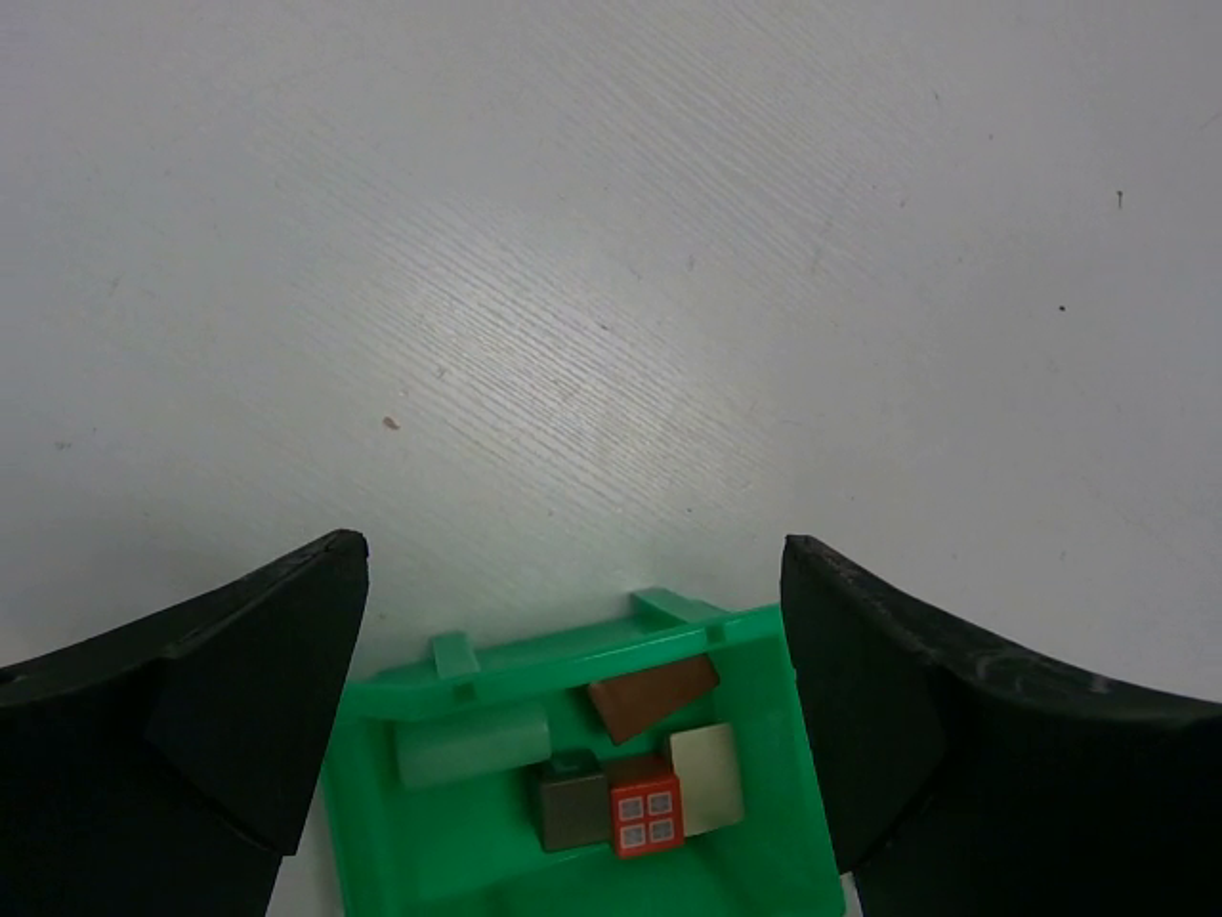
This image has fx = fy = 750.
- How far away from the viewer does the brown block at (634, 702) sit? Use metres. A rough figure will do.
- 0.31 metres from the camera.
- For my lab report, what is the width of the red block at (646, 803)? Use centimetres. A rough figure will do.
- I'd say 3 centimetres.
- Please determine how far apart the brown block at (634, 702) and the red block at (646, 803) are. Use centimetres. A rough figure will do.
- Somewhere around 4 centimetres.
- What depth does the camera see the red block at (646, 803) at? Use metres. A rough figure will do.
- Its depth is about 0.31 metres.
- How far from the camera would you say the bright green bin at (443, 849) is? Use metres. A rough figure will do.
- 0.31 metres from the camera.
